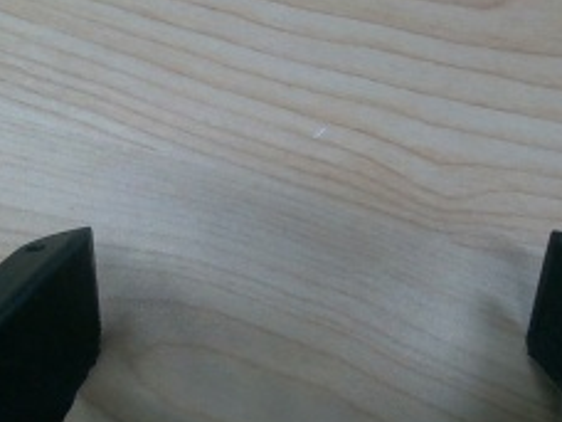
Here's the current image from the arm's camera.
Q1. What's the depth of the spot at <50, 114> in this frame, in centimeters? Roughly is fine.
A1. It's about 13 cm away.

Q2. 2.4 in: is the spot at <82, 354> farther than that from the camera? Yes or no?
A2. Yes.

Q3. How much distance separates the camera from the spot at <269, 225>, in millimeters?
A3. Roughly 114 mm.

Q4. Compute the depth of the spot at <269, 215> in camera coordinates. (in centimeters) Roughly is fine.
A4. 12 cm, roughly.

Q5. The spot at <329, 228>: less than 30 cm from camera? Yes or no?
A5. Yes.

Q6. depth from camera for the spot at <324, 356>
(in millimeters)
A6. That's 105 mm.

